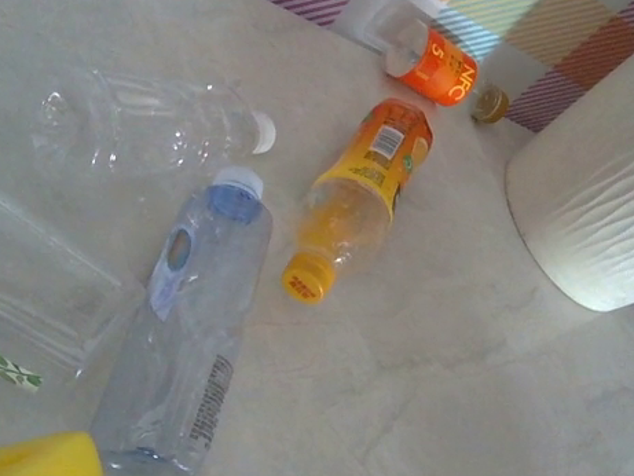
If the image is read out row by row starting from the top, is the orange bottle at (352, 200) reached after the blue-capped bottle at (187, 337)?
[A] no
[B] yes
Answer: [A] no
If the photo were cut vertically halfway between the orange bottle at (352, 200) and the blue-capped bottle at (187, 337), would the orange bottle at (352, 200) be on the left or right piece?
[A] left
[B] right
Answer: [B] right
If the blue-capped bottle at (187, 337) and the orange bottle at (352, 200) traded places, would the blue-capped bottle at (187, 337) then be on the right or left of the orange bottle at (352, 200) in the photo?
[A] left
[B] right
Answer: [B] right
